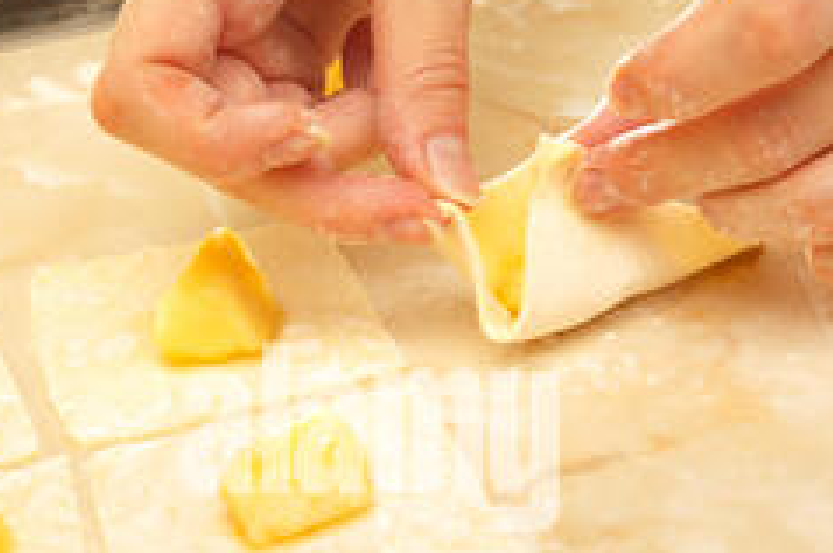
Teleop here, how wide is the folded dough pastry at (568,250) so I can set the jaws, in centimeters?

roughly 4.7 cm

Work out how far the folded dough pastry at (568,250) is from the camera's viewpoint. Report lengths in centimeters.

Roughly 58.7 cm from the viewpoint.

